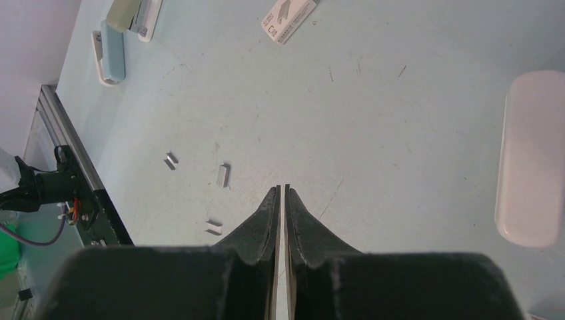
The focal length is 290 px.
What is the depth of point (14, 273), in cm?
87.2
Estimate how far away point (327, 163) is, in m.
0.29
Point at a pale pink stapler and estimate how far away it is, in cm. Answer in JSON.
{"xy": [530, 160], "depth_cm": 16.6}
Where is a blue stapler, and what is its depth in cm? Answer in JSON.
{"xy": [112, 50], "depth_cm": 48.3}
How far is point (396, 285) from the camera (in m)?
0.03
